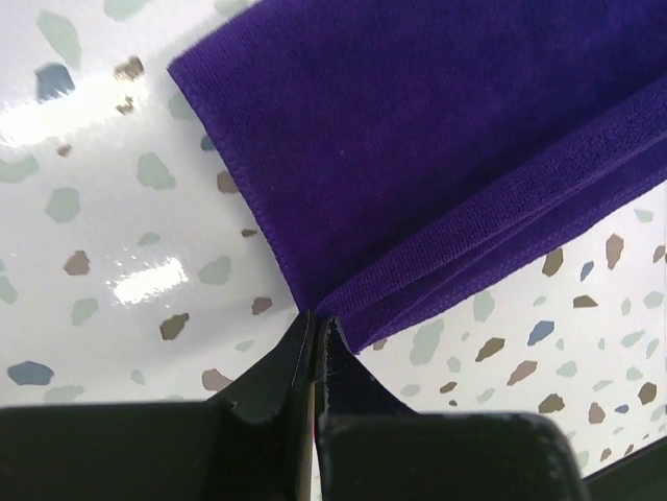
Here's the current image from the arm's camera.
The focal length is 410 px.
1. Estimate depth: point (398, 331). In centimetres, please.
Roughly 19.8 centimetres.
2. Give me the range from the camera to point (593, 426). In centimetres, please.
Roughly 26.7 centimetres.
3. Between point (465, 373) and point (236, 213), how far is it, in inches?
Roughly 5.9 inches.
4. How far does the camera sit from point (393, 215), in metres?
Roughly 0.175 metres.
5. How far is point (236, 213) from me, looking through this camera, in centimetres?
Roughly 16.6 centimetres.
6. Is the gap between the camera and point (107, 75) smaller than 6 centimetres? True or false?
False.
